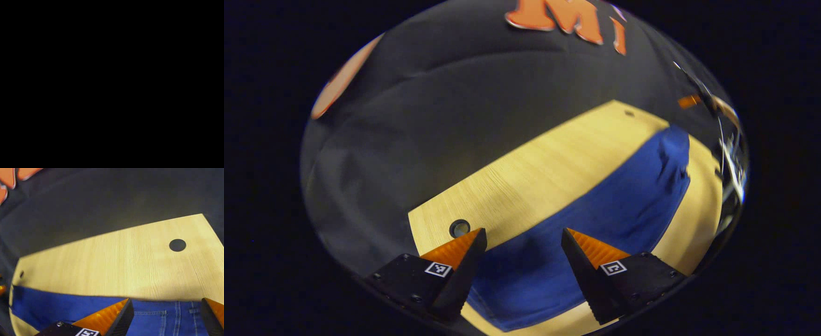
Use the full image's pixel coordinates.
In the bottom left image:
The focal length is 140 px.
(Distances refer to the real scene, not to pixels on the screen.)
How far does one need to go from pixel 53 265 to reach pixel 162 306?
1.326 feet

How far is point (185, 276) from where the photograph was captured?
0.275 meters

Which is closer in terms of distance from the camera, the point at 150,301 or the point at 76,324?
the point at 76,324

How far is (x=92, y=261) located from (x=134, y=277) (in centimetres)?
14.7

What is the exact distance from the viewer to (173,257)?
0.315 metres

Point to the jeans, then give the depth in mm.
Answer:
(63,307), 355 mm

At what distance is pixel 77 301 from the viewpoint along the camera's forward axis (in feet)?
1.150

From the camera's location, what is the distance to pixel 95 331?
0.275 feet

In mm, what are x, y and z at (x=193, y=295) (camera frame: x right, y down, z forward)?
(166, 113, 240)

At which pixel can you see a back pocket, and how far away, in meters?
[147, 329], 0.233 meters

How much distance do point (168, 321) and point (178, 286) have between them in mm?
93

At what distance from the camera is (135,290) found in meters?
0.303

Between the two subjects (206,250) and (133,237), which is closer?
(206,250)

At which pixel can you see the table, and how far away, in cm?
(113, 259), 38.6 cm

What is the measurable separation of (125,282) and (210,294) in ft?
0.668

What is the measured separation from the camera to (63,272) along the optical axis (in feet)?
1.417

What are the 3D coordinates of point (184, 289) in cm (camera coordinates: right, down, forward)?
(15.3, 9.8, 25.8)

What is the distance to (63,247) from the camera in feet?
1.699

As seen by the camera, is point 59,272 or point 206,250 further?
point 59,272

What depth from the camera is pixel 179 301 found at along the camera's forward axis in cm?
24.0
